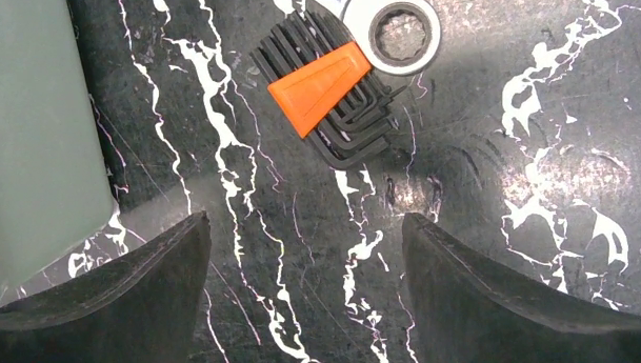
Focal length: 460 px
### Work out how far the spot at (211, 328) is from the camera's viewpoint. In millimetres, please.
Around 290 mm

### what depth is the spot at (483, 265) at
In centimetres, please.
Around 10 cm

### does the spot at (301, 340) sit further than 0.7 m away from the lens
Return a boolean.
False

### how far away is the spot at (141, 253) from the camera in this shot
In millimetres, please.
Around 106 mm

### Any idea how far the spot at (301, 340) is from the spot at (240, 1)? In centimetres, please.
Around 19 cm

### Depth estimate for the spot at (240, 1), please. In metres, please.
Around 0.23 m

